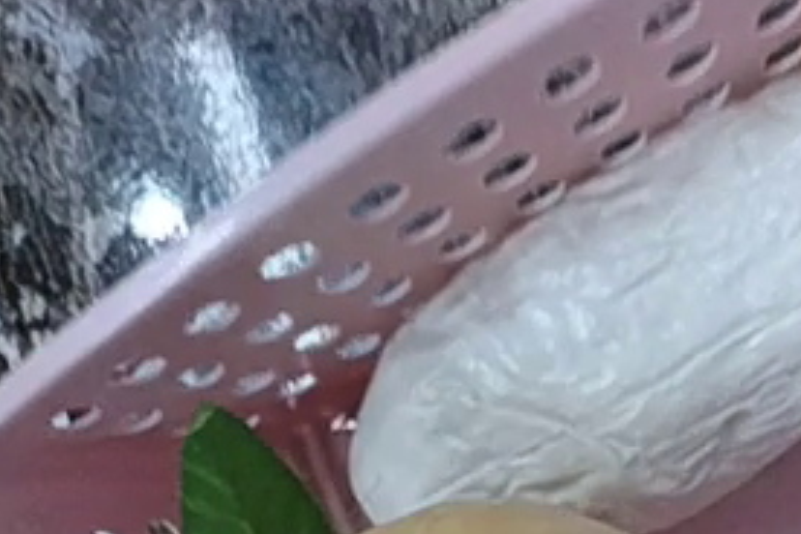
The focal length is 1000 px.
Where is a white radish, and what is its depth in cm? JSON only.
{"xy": [715, 300], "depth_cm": 13.3}
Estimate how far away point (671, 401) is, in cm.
13.7
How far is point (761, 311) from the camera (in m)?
0.131
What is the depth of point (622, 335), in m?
0.137
